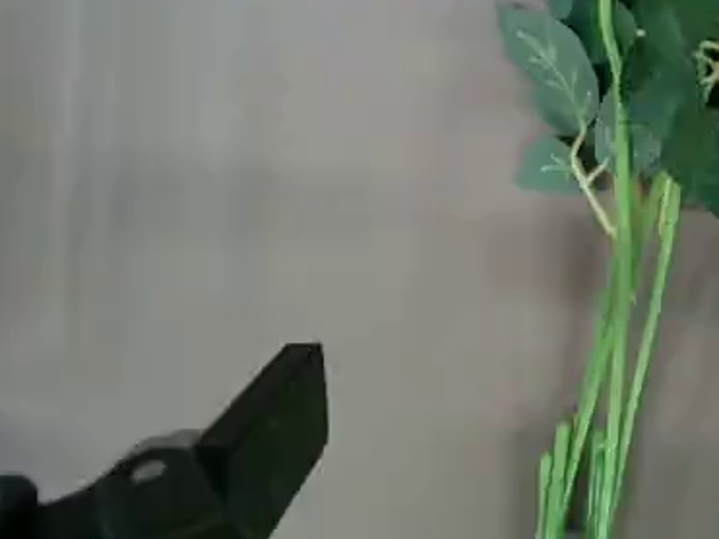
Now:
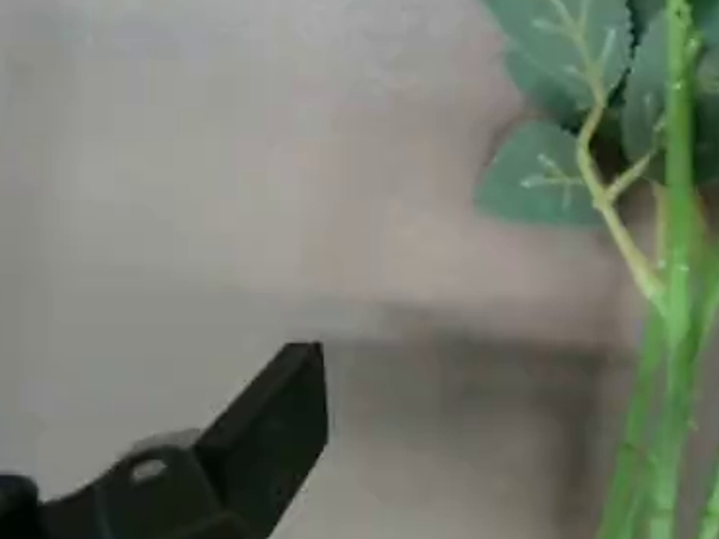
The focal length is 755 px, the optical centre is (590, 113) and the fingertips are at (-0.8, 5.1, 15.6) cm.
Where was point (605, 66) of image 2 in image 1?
[585, 110]
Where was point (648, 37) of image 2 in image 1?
[606, 98]
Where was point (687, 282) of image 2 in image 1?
[629, 227]
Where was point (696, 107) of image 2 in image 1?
[630, 136]
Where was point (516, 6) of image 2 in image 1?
[535, 73]
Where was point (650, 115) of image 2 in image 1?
[608, 138]
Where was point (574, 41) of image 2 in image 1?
[568, 95]
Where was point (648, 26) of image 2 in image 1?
[606, 90]
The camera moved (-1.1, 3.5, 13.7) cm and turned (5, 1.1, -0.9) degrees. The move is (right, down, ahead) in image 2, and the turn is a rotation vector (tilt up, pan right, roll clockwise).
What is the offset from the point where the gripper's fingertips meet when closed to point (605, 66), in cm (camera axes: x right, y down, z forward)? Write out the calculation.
Match in image 1: (585, 110)
Lens distortion: small
Corrected for the turn = (585, 110) rotated by (-5, -1.1, 0.9) degrees = (570, 176)
Parallax in y = 176 − 66 = 110 px
Pixels from centre = 176 − 113 = 63 px
Depth = (focal length × move down − pixels from centre × move ahead) / parallax = (755 × 3.5 − 63 × 13.7) / 110 = (2642.5 − 863.1) / 110 = 1779.4 / 110 = 16.2 cm
Right of the camera = (x − centre x) × depth / focal length = (605 − 590) × 16.2 / 755 = 0.3 cm
Down from the camera = (y − centre y) × depth / focal length = (66 − 113) × 16.2 / 755 = -1.0 cm
From the fingertips = (right, down, depth) − fingertips = (0.3, -1.0, 16.2) − (-0.8, 5.1, 15.6) = (1.1, -6.1, 0.6) cm
Would closing now pinch that exact spot? no
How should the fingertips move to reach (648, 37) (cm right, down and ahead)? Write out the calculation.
Match in image 1: (606, 98)
Lens distortion: small
Corrected for the turn = (606, 98) rotated by (-5, -1.1, 0.9) degrees = (591, 164)
Parallax in y = 164 − 37 = 127 px
Pixels from centre = 164 − 113 = 51 px
Depth = (focal length × move down − pixels from centre × move ahead) / parallax = (755 × 3.5 − 51 × 13.7) / 127 = (2642.5 − 698.7) / 127 = 1943.8 / 127 = 15.3 cm
Right of the camera = (x − centre x) × depth / focal length = (648 − 590) × 15.3 / 755 = 1.2 cm
Down from the camera = (y − centre y) × depth / focal length = (37 − 113) × 15.3 / 755 = -1.5 cm
From the fingertips = (right, down, depth) − fingertips = (1.2, -1.5, 15.3) − (-0.8, 5.1, 15.6) = (2.0, -6.6, -0.3) cm
Would closing now pinch that exact spot? no
